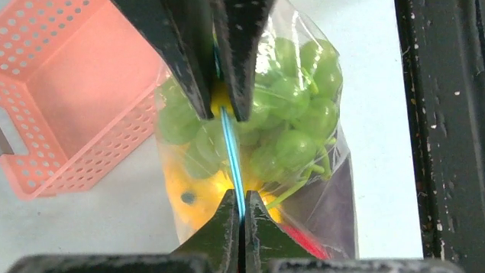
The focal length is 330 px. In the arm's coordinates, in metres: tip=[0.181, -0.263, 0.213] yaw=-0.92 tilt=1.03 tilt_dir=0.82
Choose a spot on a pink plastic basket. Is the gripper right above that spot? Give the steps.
Pink plastic basket: at (60, 63)
Going straight down, the gripper lands at: (299, 200)
Error right in the image ≈ -0.319 m
Error up in the image ≈ 0.187 m
Image right, in the arm's axes = (cos(yaw), sin(yaw)) = (cos(-0.92), sin(-0.92)) = (0.606, -0.796)
Image up, in the arm's axes = (-sin(yaw), cos(yaw)) = (0.796, 0.606)
Move = error right * image right + error up * image up = -0.319 * (0.606, -0.796) + 0.187 * (0.796, 0.606) = (-0.044, 0.367) m
New position = tip + move = (0.181, -0.263) + (-0.044, 0.367) = (0.137, 0.104) m
Length of the move = sqrt((-0.044)^2 + 0.367^2) = 0.370 m
Lined up (within 0.02 m)? 0.370 >= 0.02, so no
